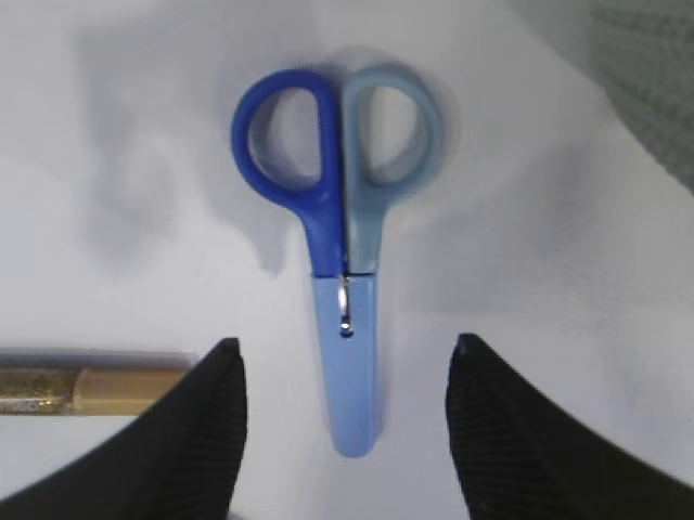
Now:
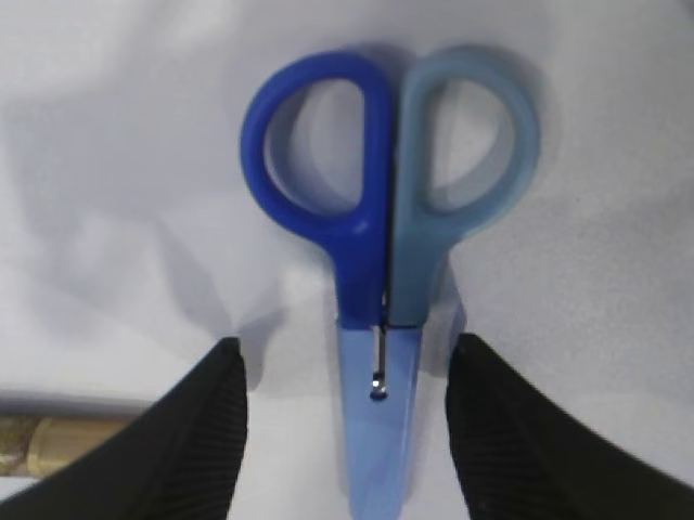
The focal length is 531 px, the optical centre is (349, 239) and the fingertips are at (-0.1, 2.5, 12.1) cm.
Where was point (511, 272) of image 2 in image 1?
[438, 230]
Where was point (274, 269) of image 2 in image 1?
[260, 234]
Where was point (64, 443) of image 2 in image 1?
[105, 385]
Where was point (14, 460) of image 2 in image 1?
[62, 400]
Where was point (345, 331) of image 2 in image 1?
[317, 280]
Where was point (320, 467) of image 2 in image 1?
[305, 405]
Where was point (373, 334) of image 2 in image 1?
[339, 283]
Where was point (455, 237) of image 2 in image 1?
[393, 202]
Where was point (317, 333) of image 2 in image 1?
[295, 285]
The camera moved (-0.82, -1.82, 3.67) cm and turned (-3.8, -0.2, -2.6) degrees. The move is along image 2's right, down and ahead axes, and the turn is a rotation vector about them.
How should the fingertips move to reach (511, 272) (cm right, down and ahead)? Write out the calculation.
Match in image 1: (438, 230)
Lens distortion: small
Without the rotation = (438, 230) rotated by (3.8, 0.2, 2.6) degrees = (441, 199)
Shift in y = 199 - 272 = -73 px
Pixels from centre = 199 - 239 = -40 px
Depth = (focal length · move down - pixels from centre · move ahead) / shift = (531 · (-1.82) - (-40) · 3.67) / (-73) = (-966.42 - (-146.8)) / (-73) = -819.62 / (-73) = 11.2 cm
Right of the camera = (x - centre x) · depth / focal length = (511 - 349) · 11.2 / 531 = 3.4 cm
Down from the camera = (y - centre y) · depth / focal length = (272 - 239) · 11.2 / 531 = 0.7 cm
Offset = (right, down, depth) - fingertips = (3.4, 0.7, 11.2) - (-0.1, 2.5, 12.1) = (3.5, -1.8, -0.9) cm
Is that point where the fingertips would close? no
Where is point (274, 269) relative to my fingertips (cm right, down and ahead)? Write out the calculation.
Match in image 1: (260, 234)
Lens distortion: small
Without the rotation = (260, 234) rotated by (3.8, 0.2, 2.6) degrees = (263, 195)
Shift in y = 195 - 269 = -74 px
Pixels from centre = 195 - 239 = -44 px
Depth = (focal length · move down - pixels from centre · move ahead) / shift = (531 · (-1.82) - (-44) · 3.67) / (-74) = (-966.42 - (-161.48)) / (-74) = -804.94 / (-74) = 10.9 cm
Right of the camera = (x - centre x) · depth / focal length = (274 - 349) · 10.9 / 531 = -1.5 cm
Down from the camera = (y - centre y) · depth / focal length = (269 - 239) · 10.9 / 531 = 0.6 cm
Offset = (right, down, depth) - fingertips = (-1.5, 0.6, 10.9) - (-0.1, 2.5, 12.1) = (-1.4, -1.9, -1.2) cm
Is that point where the fingertips would close? no
